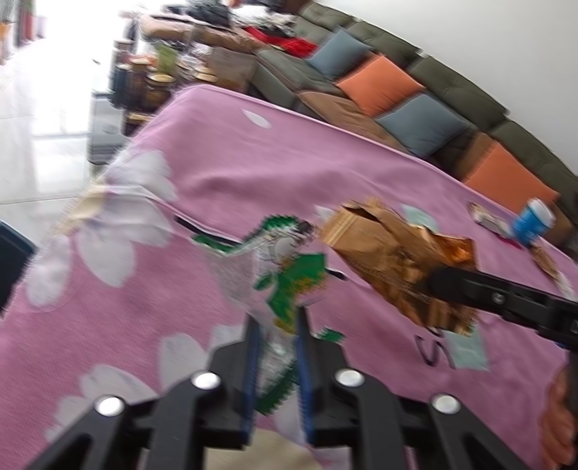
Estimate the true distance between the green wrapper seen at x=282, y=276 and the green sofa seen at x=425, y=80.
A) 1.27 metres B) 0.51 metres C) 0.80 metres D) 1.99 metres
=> D
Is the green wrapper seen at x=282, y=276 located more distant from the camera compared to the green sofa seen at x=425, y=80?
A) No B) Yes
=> A
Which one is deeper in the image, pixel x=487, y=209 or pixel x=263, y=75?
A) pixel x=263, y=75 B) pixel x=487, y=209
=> A
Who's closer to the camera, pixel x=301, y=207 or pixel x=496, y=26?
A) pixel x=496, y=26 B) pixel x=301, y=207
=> B
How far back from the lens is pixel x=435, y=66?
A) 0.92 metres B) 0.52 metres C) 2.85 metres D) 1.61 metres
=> D
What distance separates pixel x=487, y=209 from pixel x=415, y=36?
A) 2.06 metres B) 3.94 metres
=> A
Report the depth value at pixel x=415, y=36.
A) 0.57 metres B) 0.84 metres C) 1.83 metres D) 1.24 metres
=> C
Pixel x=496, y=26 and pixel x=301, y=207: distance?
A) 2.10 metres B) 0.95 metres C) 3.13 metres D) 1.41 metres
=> A
